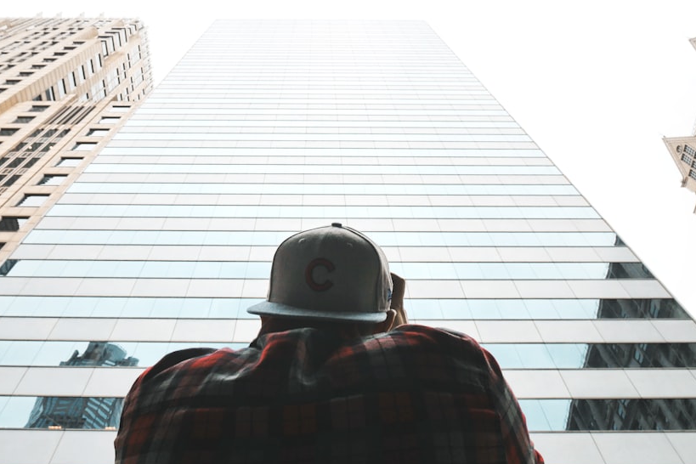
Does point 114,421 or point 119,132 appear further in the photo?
point 119,132

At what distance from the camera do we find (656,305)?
17149 millimetres

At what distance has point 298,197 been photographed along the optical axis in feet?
74.1

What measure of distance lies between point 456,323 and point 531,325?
107 inches

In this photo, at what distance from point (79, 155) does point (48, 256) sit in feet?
37.4

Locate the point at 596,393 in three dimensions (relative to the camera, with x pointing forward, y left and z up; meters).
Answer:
(13.91, -7.86, -5.10)

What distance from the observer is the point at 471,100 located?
34.8 m

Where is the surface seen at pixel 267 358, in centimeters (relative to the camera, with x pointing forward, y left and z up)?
(211, 41, -64)

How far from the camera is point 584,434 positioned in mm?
12910

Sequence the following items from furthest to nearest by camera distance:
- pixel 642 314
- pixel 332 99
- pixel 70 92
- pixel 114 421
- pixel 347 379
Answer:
1. pixel 70 92
2. pixel 332 99
3. pixel 642 314
4. pixel 114 421
5. pixel 347 379

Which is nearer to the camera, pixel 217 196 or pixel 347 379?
pixel 347 379

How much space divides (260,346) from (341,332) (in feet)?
1.55

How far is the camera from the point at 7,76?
122 ft

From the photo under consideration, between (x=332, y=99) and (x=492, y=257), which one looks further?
(x=332, y=99)

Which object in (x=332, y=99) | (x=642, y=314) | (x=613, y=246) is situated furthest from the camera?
(x=332, y=99)

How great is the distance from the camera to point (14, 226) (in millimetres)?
20640

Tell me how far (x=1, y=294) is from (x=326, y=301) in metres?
19.3

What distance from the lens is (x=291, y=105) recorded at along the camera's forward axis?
32650 mm

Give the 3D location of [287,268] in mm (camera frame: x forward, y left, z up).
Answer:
(2613, 381, -226)

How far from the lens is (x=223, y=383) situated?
201 centimetres

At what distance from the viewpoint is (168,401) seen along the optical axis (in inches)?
79.6

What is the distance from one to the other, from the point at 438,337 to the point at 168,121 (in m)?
31.2

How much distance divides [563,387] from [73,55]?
5266 centimetres
